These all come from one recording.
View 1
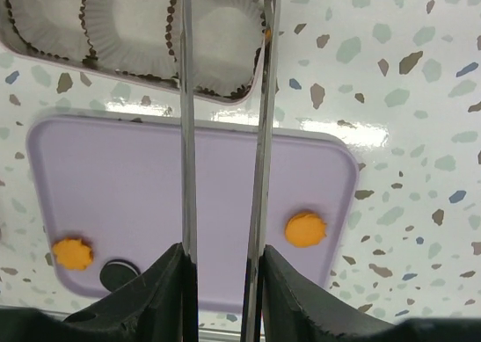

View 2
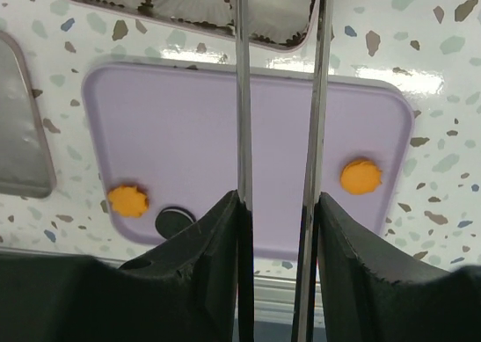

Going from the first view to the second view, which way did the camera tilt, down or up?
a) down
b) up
a) down
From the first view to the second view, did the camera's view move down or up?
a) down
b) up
a) down
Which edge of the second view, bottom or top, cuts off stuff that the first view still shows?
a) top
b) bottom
a) top
